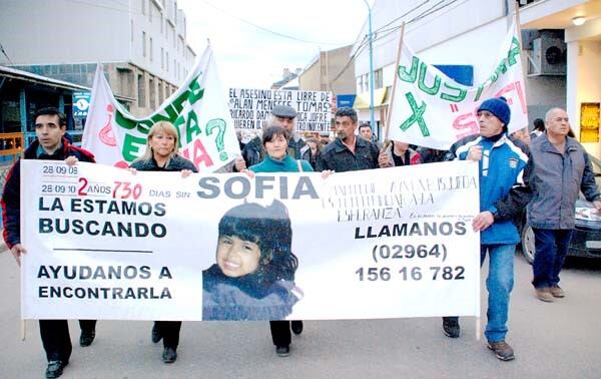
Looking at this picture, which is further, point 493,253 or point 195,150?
point 195,150

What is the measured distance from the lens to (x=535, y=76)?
658 inches

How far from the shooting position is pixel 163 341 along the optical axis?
448cm

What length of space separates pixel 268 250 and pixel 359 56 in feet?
128

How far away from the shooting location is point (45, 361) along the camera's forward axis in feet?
14.7

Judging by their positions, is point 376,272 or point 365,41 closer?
point 376,272

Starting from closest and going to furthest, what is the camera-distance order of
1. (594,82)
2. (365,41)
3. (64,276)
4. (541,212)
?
(64,276), (541,212), (594,82), (365,41)

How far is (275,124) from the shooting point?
518cm

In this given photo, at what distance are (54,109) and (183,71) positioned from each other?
74.8m

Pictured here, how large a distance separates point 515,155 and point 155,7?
178 feet

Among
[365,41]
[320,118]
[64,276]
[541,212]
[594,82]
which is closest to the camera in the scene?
[64,276]

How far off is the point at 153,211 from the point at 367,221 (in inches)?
65.0

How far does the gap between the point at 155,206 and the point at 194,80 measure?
102 inches

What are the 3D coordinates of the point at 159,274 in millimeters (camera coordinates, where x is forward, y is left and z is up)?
(4316, 1074, -646)

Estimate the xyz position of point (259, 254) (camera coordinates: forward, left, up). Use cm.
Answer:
(432, 31, -49)

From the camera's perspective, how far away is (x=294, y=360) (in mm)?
4426

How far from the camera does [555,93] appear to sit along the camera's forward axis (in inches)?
667

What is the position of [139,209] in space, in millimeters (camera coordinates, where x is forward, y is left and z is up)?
(4363, 1240, -151)

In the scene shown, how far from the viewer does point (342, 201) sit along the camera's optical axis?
4.41 meters

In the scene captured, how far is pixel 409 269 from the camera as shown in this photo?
14.2ft

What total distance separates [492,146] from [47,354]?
3745 mm

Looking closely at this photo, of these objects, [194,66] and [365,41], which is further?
[365,41]

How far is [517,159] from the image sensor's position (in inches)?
172
